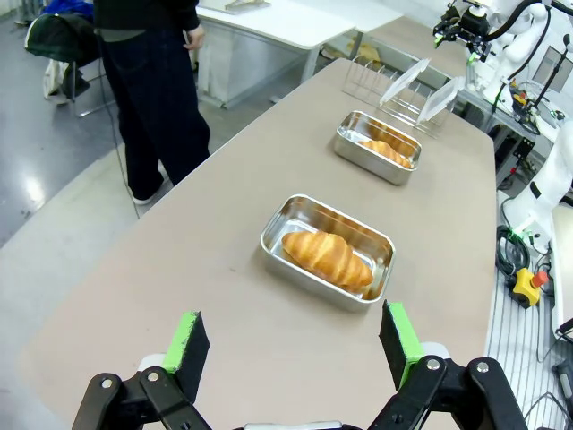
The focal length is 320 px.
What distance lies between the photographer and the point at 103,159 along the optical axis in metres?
1.69

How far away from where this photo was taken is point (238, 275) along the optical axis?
0.45m

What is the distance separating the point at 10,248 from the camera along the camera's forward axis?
1.22 m

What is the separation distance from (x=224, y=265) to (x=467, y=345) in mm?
411

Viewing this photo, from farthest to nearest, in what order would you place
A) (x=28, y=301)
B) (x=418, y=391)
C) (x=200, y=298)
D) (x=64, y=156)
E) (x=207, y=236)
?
(x=64, y=156), (x=28, y=301), (x=207, y=236), (x=200, y=298), (x=418, y=391)

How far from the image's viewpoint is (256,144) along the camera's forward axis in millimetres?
637

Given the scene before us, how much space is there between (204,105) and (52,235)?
142.3 cm

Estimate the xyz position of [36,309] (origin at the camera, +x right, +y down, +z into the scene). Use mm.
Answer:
(-1102, 396, 1096)

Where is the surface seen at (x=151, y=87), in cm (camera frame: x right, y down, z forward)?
(-38.9, -38.3, 83.4)

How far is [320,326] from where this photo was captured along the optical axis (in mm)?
429

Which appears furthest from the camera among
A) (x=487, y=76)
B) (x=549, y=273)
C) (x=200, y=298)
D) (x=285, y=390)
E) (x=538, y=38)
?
(x=487, y=76)

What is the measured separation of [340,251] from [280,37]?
0.92 metres

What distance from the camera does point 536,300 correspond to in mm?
651

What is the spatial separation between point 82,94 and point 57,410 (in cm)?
253.3

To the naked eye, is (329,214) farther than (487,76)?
No

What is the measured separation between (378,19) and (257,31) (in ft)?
4.38

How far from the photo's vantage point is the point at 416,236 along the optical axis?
0.57 m

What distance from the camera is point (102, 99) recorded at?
205.8 centimetres

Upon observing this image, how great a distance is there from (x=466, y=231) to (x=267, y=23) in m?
1.06

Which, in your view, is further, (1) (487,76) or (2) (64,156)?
(1) (487,76)

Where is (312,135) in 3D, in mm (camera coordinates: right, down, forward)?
(59, -184, 694)

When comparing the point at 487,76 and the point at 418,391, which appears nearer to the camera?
the point at 418,391

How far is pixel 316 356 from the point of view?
402 millimetres
